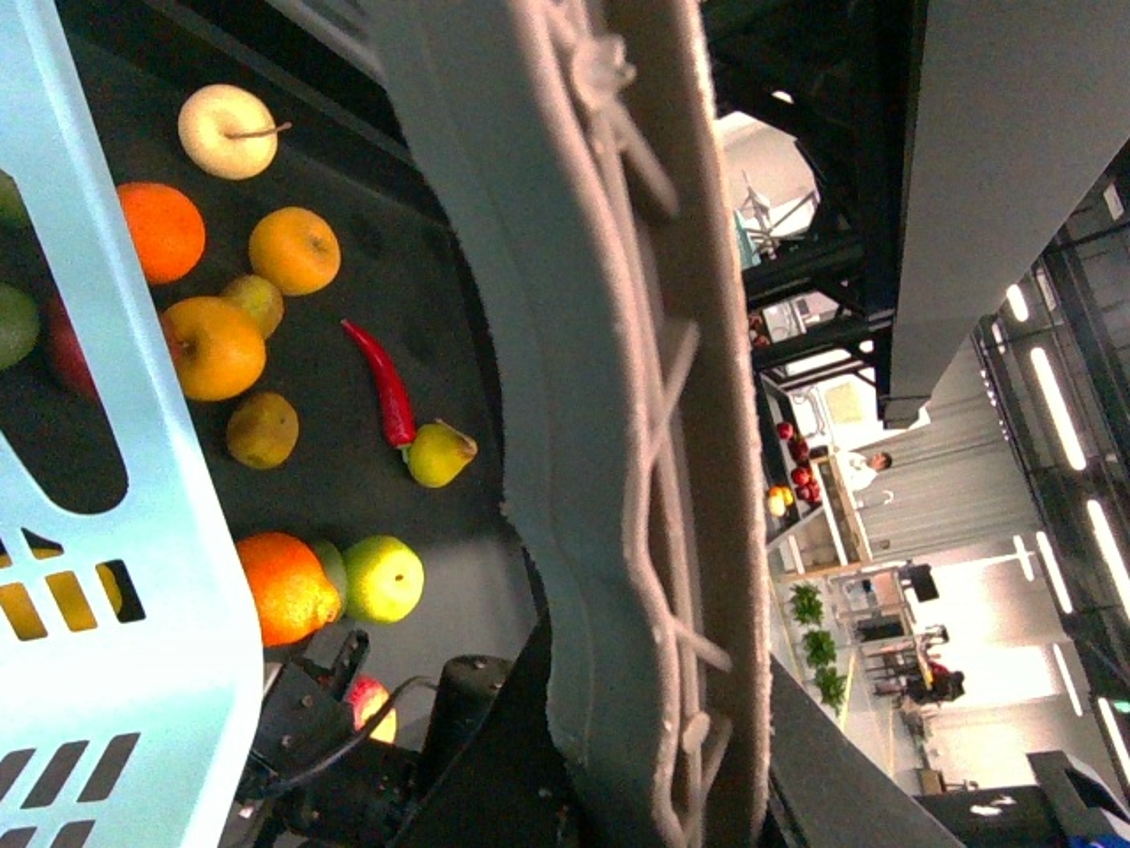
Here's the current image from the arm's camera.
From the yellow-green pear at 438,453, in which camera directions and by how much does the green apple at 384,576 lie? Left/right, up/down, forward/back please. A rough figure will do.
Left: 22 millimetres, then down: 105 millimetres, then back: 152 millimetres.
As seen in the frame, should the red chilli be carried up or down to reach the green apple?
Down.
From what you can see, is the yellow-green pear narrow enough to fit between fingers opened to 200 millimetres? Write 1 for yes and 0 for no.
1
